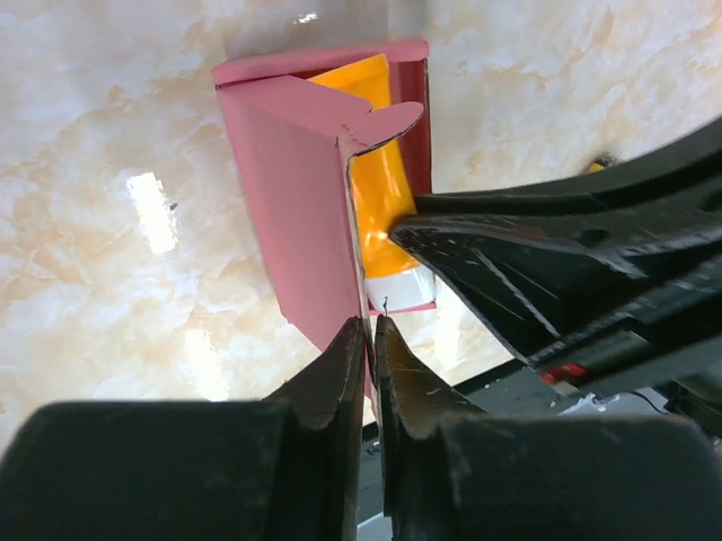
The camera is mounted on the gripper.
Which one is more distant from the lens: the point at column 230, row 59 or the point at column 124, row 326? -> point at column 124, row 326
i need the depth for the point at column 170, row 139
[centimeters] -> 18.5
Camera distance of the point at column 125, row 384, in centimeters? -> 23.5
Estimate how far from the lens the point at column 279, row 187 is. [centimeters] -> 16.4
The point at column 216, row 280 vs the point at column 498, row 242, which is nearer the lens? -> point at column 498, row 242
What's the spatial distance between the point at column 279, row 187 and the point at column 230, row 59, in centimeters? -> 6.4
